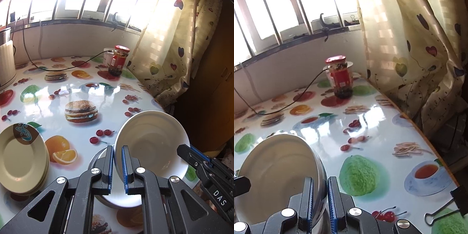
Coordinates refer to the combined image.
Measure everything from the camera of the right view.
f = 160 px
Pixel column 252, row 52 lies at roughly 22 inches from the camera.
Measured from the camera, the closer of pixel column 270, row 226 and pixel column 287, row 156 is pixel column 270, row 226.
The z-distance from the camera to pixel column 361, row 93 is 21 inches.
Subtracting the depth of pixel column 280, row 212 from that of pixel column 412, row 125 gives 11 inches.
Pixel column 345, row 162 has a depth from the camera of 12 inches.
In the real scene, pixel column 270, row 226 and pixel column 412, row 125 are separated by 14 inches, point to point.
